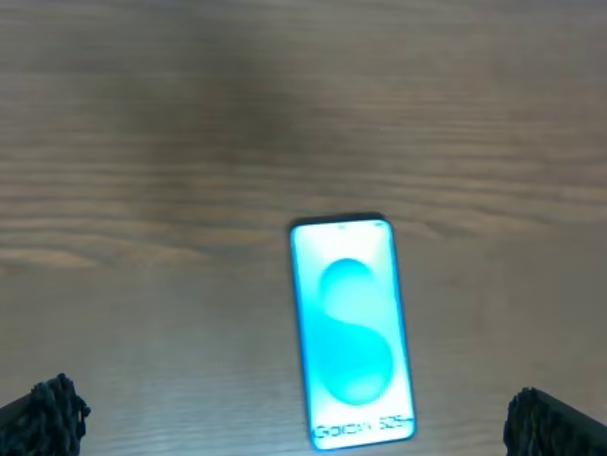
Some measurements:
The lateral correction needed for the phone at (356,376) is to the right.
From the viewpoint of this photo, the phone at (356,376) is 31.4 centimeters away.
